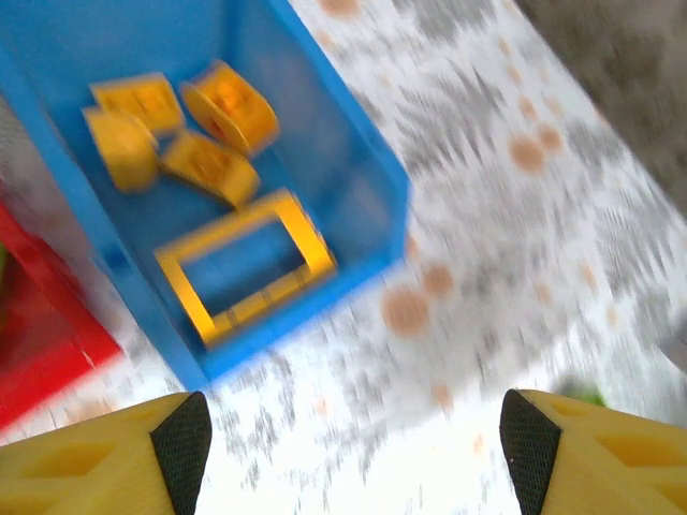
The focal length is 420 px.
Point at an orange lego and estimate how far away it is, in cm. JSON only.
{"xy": [194, 158], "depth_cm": 28.6}
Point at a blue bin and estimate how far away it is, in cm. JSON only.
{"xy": [62, 45], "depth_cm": 24.7}
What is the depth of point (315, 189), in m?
0.30
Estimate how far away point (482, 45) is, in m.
0.44
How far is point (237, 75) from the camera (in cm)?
29.0
